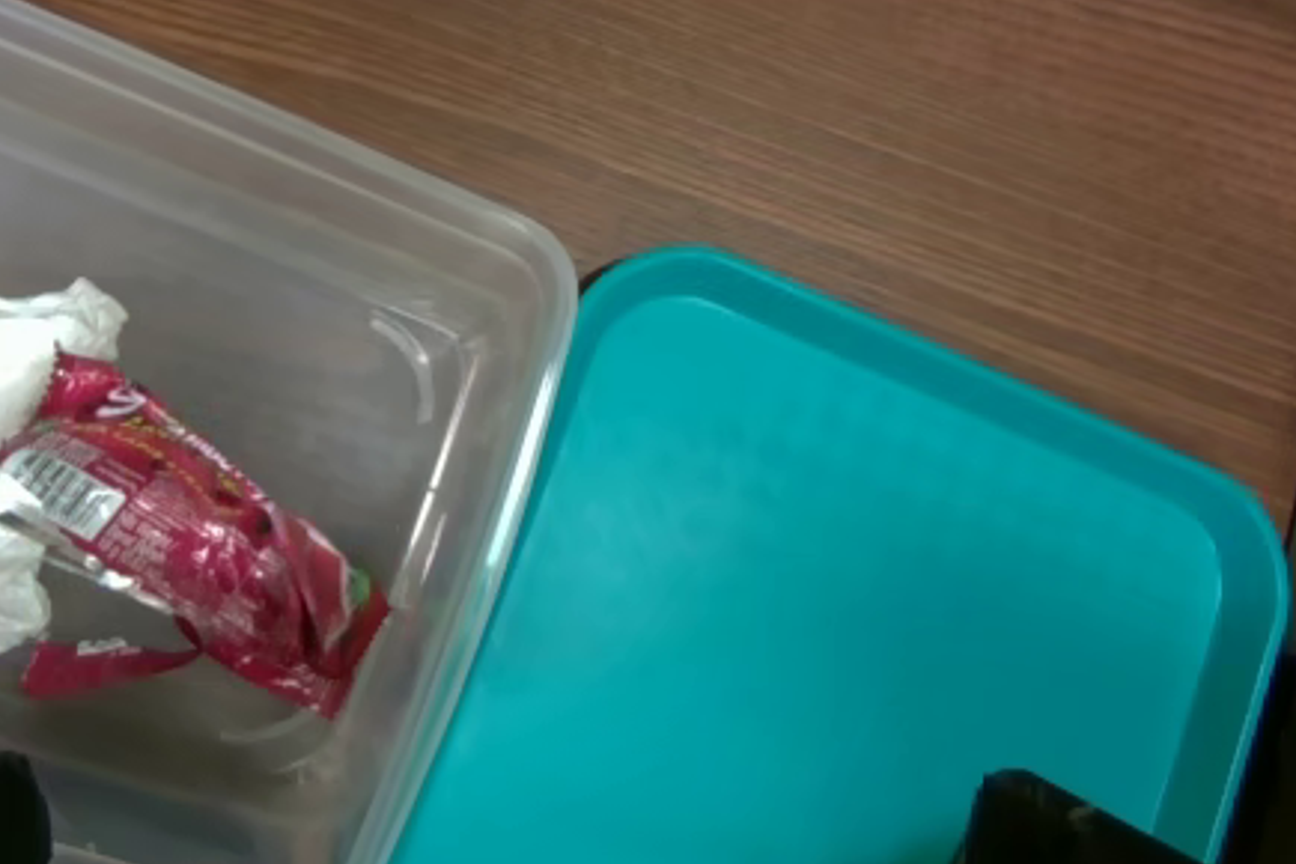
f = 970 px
Question: How far does the red wrapper at pixel x=126, y=481 lie from the point of view of this shot? Answer in centimeters. Leave out the unit.
Answer: 25.1

Question: Can you estimate how wide the red wrapper at pixel x=126, y=481 actually is? Answer in centimeters. Leave out the unit.
Answer: 4.2

Question: What would a ruler say the red wrapper at pixel x=126, y=481 is, lengthwise? Answer in centimeters. Leave out the unit.
Answer: 12.1

